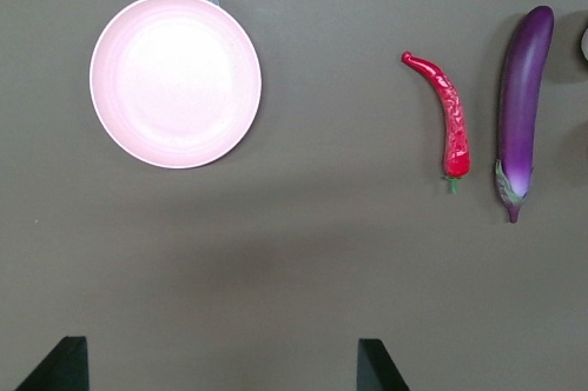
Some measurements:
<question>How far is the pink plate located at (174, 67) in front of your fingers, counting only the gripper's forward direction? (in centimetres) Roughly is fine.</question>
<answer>38</answer>
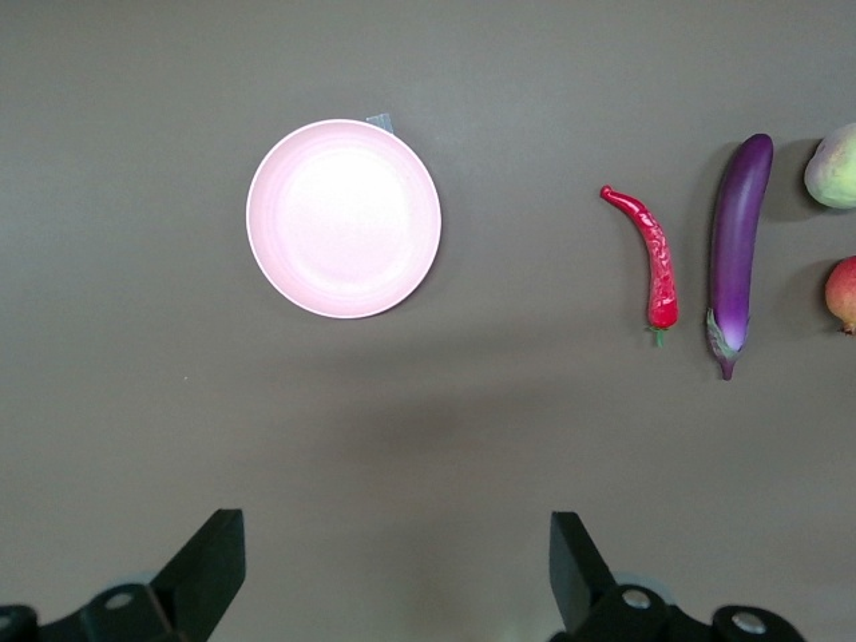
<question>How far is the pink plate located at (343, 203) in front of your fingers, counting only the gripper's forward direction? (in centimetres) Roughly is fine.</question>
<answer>38</answer>
